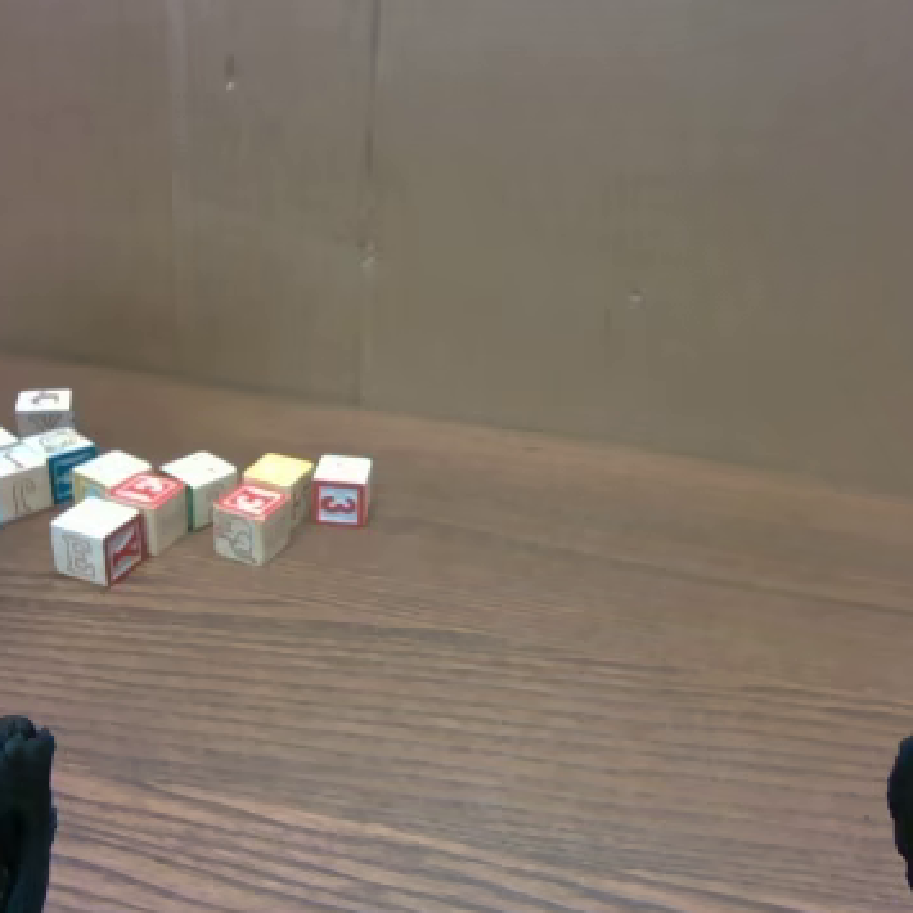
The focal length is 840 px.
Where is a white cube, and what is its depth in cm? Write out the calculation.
Position in the image: (99, 543)
Edge pixels: (97, 500), (97, 582)
Size in the image = 582 − 500 = 82 px
Physical size ≈ 4.1 cm
Distance from the camera = focal length × physical size ÷ size in the image = 840 × 4.1 ÷ 82 = 42.0 cm
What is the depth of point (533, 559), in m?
0.473
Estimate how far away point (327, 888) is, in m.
0.276
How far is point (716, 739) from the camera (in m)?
0.358
